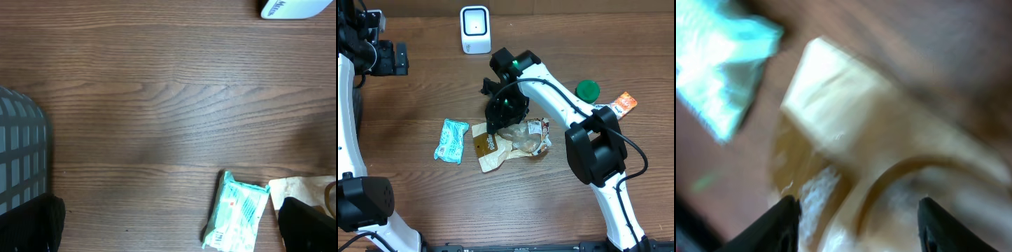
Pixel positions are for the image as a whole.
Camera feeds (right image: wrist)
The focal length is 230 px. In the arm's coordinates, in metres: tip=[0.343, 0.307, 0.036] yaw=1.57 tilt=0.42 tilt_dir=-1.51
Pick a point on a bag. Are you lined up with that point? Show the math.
Bag: pixel (873, 140)
Spot straight below the gripper: (884, 174)
Offset right in the image ≈ -0.009 m
Offset up in the image ≈ 0.014 m
Image right, in the arm's axes = (cos(yaw), sin(yaw)) = (cos(1.57), sin(1.57)) = (0.001, 1.000)
Image up, in the arm's axes = (-sin(yaw), cos(yaw)) = (-1.000, 0.001)
Move = offset right × image right + offset up × image up = -0.009 × (0.001, 1.000) + 0.014 × (-1.000, 0.001) = (-0.014, -0.009) m
New position = tip + move = (0.343, 0.307) + (-0.014, -0.009) = (0.329, 0.298) m
Length of the move = √((-0.014)² + (-0.009)²) = 0.017 m
Lined up (within 0.02 m)? 0.017 < 0.02, so yes
